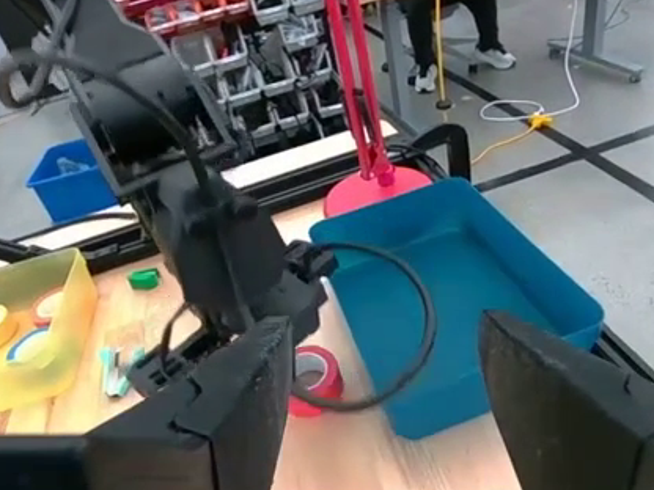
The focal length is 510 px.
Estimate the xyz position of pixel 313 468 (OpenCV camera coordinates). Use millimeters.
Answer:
(-10, 178, 406)

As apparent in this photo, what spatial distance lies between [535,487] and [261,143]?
8.241 feet

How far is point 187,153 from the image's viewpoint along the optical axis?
10.99 inches

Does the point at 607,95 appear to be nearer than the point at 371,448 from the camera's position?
No

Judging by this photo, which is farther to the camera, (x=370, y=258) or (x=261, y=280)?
(x=370, y=258)

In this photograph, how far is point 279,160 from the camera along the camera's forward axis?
85.0 centimetres

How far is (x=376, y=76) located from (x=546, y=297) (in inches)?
123.29

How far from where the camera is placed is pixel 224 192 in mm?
276

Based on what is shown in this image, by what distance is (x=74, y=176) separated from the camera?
225.2 cm

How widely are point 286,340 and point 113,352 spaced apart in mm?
498

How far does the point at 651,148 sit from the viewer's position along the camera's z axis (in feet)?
6.989

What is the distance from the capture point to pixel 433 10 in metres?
2.655

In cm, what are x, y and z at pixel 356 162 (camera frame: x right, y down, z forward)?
(4.5, -12.4, 76.9)

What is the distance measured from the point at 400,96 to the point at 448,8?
2.457ft

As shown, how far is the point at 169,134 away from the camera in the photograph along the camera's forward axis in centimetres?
31.2

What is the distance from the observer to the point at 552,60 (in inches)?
123.78

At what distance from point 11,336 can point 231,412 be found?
67.4 cm

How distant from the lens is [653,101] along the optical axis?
2465 mm

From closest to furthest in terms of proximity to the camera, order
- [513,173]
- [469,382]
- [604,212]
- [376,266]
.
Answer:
[469,382] → [376,266] → [604,212] → [513,173]

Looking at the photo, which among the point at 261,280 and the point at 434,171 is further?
the point at 434,171

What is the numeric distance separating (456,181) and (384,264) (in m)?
0.124

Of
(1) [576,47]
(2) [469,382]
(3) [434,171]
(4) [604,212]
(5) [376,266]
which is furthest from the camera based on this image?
(1) [576,47]

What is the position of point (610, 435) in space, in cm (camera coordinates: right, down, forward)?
(3.5, 2.4, 6.3)
